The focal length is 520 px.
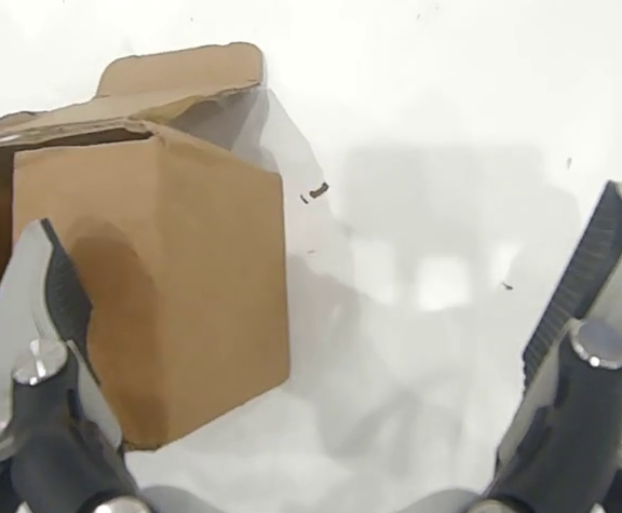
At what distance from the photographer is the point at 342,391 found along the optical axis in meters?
0.201

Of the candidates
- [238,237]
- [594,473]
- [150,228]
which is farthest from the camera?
[238,237]

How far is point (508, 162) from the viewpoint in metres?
0.183

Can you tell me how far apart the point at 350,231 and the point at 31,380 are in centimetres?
13.5

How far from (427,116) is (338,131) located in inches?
1.35

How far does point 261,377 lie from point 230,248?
0.159 ft

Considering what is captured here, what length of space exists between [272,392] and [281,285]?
43mm

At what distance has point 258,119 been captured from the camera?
0.212 metres

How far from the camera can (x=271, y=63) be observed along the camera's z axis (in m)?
0.211

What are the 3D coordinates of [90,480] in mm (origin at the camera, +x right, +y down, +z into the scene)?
(-29, 30, 73)

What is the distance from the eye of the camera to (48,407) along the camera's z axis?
8.1 cm

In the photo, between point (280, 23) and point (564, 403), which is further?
point (280, 23)

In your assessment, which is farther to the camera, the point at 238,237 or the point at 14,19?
the point at 14,19

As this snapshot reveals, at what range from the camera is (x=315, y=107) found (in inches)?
8.06

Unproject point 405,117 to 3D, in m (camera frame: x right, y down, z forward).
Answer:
(0.039, -0.054, 0.194)

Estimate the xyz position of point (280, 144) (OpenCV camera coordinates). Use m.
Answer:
(-0.009, -0.047, 0.209)

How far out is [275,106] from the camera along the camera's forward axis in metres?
0.210

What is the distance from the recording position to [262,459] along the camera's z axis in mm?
211

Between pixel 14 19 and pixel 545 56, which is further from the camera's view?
pixel 14 19

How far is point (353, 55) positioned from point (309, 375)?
0.127m

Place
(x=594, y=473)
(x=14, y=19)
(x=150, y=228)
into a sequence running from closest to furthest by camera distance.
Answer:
(x=594, y=473)
(x=150, y=228)
(x=14, y=19)

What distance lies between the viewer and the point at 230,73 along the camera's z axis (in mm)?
211

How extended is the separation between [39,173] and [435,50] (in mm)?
146
